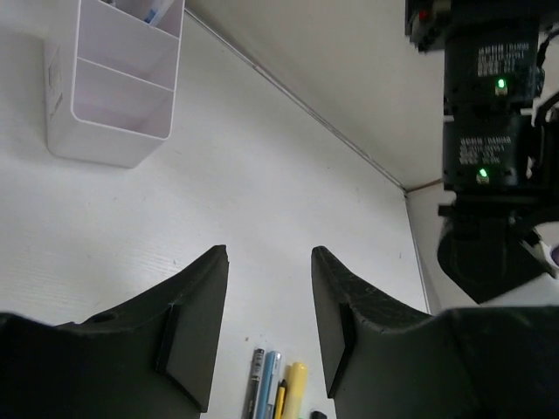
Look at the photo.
Operator: need distance the surface at (158, 93) to the surface at (351, 81)
Measure in inches.
Robot: 19.4
Operator: Along the viewing direction, how far away is the surface at (59, 229), in inches?
Robot: 12.3
Operator: I want to know how far the surface at (6, 152) is from the camera. Measure in inches.
Robot: 11.9
